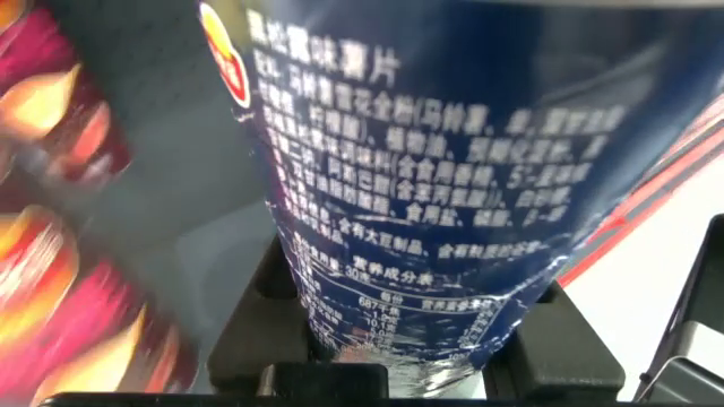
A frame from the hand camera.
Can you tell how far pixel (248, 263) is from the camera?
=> 0.279 m
